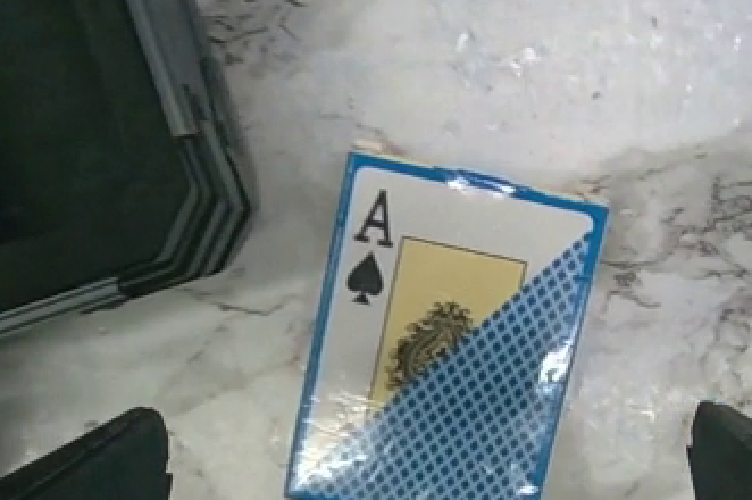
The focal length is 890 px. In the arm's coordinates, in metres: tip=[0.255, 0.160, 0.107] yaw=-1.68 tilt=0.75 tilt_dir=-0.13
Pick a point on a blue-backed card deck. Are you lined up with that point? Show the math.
Blue-backed card deck: pixel (460, 273)
Spot straight below the gripper: (436, 358)
Error right in the picture ≈ 0.007 m
Error up in the picture ≈ 0.021 m
Picture right, in the arm's axes = (cos(yaw), sin(yaw)) = (cos(-1.68), sin(-1.68)) = (-0.109, -0.994)
Picture up, in the arm's axes = (-sin(yaw), cos(yaw)) = (0.994, -0.109)
Move = error right × picture right + error up × picture up = 0.007 × (-0.109, -0.994) + 0.021 × (0.994, -0.109) = (0.020, -0.009) m
Target = tip + move = (0.255, 0.160) + (0.020, -0.009) = (0.275, 0.151) m
Length of the move = √(0.020² + (-0.009)²) = 0.022 m
Lined up (within 0.02 m)? 0.022 ≥ 0.02, so no
